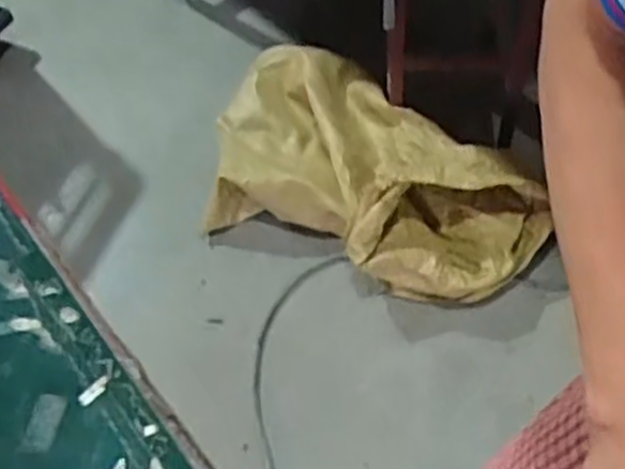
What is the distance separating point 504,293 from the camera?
1456 mm

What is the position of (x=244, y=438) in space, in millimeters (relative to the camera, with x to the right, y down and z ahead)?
(-116, 350, 1361)

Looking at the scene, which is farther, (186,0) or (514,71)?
(186,0)

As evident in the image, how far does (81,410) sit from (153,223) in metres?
1.123

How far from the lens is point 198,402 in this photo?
55.04 inches

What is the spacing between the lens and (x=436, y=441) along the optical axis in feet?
4.456

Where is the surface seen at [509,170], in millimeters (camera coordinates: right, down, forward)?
(361, -116, 1427)

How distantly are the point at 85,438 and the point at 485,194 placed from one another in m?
1.041

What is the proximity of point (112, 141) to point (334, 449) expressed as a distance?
127.4cm

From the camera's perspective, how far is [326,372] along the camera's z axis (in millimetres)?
1435

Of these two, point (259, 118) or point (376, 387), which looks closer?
point (376, 387)

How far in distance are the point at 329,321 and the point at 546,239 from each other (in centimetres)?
43.8

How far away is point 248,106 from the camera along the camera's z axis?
1673 mm

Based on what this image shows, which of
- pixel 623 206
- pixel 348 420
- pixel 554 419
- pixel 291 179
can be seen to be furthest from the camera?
pixel 291 179

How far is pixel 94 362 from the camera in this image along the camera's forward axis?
0.562m

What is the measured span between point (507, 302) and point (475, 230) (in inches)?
5.80

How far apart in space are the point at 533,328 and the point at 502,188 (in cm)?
26.4

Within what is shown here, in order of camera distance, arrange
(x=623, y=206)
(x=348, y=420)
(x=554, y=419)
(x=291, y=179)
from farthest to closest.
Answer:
(x=291, y=179) → (x=348, y=420) → (x=554, y=419) → (x=623, y=206)

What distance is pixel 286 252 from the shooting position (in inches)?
60.92

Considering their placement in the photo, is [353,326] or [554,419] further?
[353,326]

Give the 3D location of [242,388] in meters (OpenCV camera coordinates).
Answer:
(-0.124, 0.273, 1.408)

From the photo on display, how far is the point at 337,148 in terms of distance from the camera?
5.174 ft

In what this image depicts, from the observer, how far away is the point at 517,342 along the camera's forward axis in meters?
1.434
